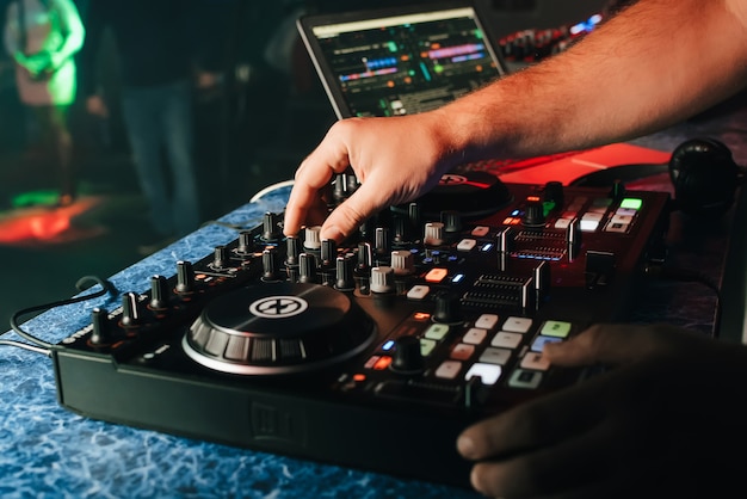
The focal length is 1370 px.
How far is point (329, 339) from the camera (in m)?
0.982
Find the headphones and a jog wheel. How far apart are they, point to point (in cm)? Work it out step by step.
Headphones: pixel (686, 176), depth ≈ 144.0 cm
Jog wheel: pixel (278, 331), depth ≈ 97.8 cm
Offset across the image ≈ 42.1 cm
Depth offset = 144.0 - 97.8 = 46.2 cm
Straight-line distance = sqrt(offset across the image^2 + depth offset^2) = sqrt(42.1^2 + 46.2^2) = 62.5 cm
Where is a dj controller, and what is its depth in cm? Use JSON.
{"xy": [368, 325], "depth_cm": 102.1}
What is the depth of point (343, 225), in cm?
121.6
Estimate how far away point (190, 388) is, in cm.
97.0
